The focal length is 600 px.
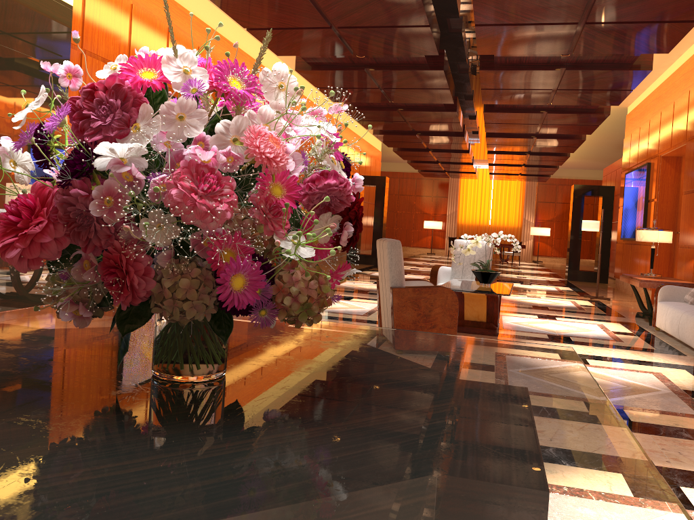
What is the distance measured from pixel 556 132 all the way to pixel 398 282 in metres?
8.89

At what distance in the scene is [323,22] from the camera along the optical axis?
21.7ft

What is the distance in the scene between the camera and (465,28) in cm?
914

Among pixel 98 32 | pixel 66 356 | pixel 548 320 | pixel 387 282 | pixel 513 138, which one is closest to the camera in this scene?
pixel 66 356

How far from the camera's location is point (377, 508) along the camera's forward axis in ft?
2.16

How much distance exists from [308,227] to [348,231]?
7 centimetres

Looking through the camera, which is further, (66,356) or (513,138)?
(513,138)

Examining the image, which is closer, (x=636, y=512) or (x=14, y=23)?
(x=636, y=512)

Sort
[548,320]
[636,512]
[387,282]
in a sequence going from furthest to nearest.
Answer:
[548,320], [387,282], [636,512]

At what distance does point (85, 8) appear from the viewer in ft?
20.1

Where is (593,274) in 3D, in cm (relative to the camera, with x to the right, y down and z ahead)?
(632, 99, 1540)

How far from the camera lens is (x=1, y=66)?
5.08 meters

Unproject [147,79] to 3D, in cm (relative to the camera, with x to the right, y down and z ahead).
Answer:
(-31, -25, 95)

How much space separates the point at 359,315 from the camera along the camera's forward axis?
7100 mm

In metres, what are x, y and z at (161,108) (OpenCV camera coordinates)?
(-0.30, -0.20, 0.96)

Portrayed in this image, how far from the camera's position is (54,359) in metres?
1.22

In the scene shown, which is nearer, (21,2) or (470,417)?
(470,417)

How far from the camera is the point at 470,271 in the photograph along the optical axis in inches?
322

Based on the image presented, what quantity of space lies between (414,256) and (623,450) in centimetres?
2286

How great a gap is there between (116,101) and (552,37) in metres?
6.59

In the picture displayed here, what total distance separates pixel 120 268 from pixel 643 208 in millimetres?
11878

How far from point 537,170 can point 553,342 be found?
48.0ft

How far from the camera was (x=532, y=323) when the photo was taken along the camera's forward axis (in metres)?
7.39
